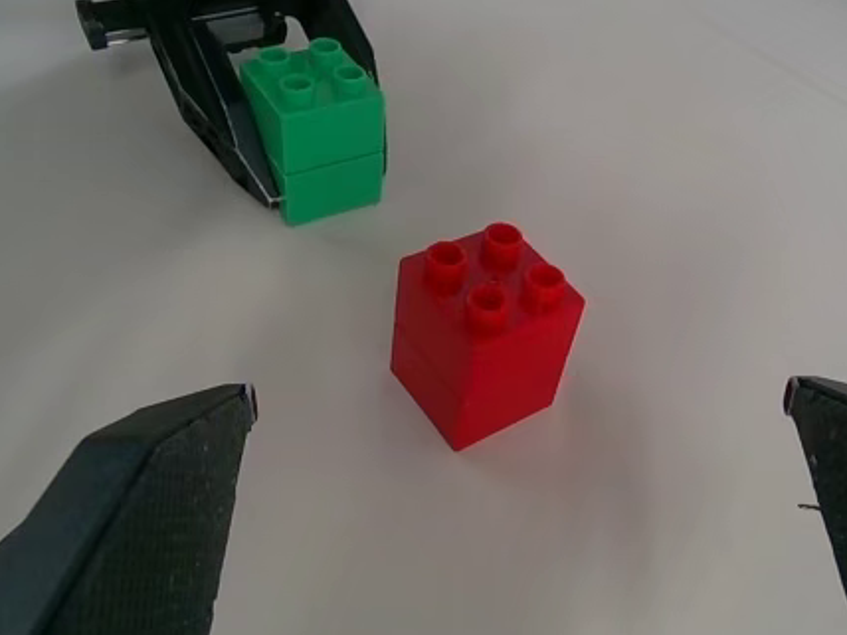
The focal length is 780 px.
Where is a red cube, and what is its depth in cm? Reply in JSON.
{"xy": [489, 313], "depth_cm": 16.4}
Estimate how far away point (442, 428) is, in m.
0.19
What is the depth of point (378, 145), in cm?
23.2
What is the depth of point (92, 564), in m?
0.06
